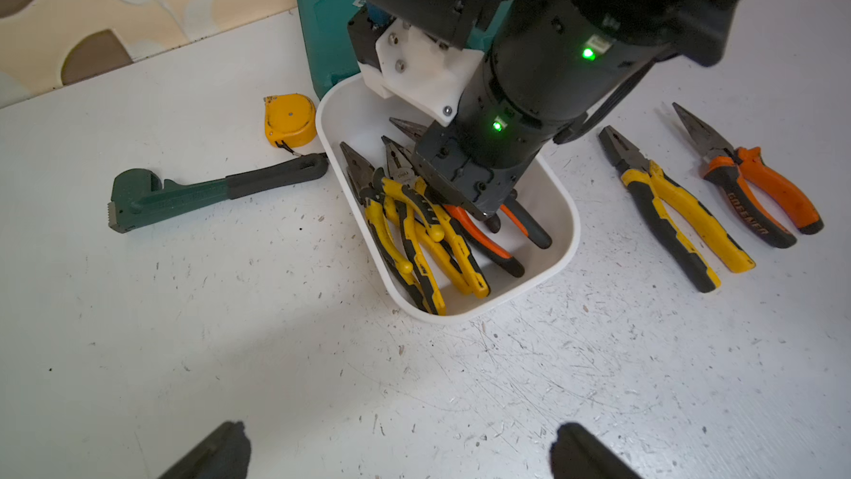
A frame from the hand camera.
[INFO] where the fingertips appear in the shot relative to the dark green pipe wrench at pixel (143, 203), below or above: below
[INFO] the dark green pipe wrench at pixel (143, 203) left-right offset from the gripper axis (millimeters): 267 left
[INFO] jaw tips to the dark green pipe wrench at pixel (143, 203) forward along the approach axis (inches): 10.0
